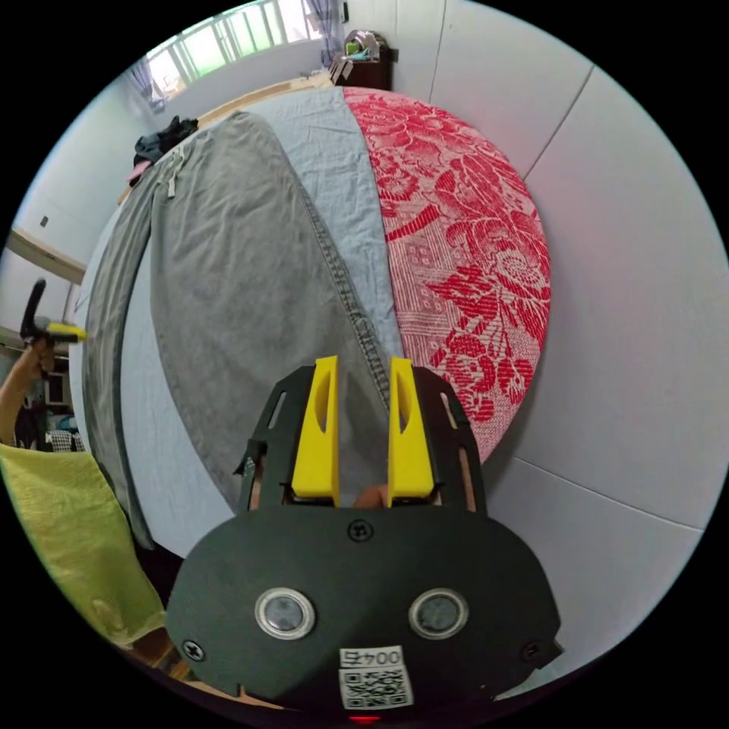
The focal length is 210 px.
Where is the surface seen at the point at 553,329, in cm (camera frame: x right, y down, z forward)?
(43.7, -9.6, 37.5)

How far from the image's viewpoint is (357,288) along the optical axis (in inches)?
10.97

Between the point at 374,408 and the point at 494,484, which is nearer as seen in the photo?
the point at 374,408

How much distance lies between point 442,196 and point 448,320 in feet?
0.839

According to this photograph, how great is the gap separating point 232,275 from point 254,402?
0.702 ft

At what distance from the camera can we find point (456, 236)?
0.290m

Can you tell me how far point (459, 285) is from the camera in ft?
0.925

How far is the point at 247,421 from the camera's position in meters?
0.267

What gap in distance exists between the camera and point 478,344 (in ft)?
0.899

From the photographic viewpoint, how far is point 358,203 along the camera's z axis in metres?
0.296

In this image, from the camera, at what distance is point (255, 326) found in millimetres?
279

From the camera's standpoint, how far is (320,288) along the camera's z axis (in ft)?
0.903

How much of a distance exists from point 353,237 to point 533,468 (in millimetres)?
756

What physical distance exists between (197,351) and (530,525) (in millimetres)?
1039

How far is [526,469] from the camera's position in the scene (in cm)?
51.8

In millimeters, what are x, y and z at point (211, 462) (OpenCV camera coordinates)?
(-241, 142, 261)

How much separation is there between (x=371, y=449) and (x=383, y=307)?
0.183 metres

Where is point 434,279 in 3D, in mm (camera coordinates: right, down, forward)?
(100, -134, 284)

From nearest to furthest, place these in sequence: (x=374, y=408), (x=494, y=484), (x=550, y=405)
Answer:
(x=374, y=408), (x=550, y=405), (x=494, y=484)

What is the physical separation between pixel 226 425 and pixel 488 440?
37.9 cm

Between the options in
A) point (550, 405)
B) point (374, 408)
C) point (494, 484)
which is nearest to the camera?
point (374, 408)

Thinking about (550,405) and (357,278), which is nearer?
(357,278)
